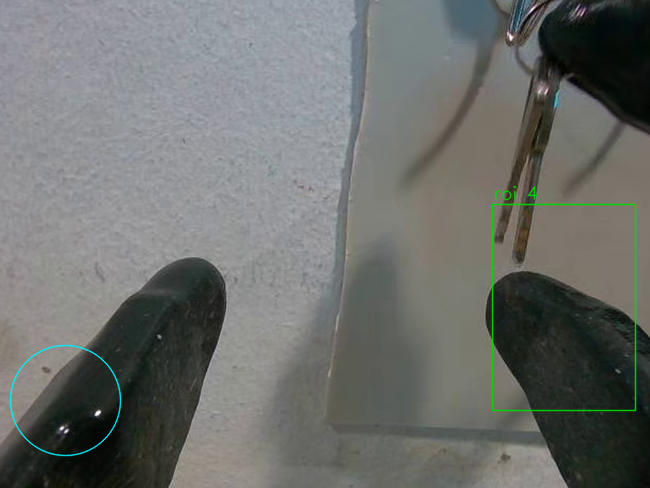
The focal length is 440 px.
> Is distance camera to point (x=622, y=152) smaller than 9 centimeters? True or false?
False.
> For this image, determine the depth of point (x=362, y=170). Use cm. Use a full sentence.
Point (x=362, y=170) sits 16.1 centimeters from the camera.
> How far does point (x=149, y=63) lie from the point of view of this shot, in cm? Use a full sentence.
The distance from the camera to point (x=149, y=63) is 15.1 centimeters.
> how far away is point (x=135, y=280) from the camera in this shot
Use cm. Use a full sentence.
In camera coordinates, point (x=135, y=280) has a depth of 17.0 centimeters.
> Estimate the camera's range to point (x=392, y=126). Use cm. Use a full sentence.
The distance between the lens and point (x=392, y=126) is 15.7 centimeters.
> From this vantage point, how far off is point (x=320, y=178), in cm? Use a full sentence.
The camera is separated from point (x=320, y=178) by 16.2 centimeters.
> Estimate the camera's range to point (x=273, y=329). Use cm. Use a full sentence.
From the viewpoint of this photo, point (x=273, y=329) is 17.8 centimeters away.
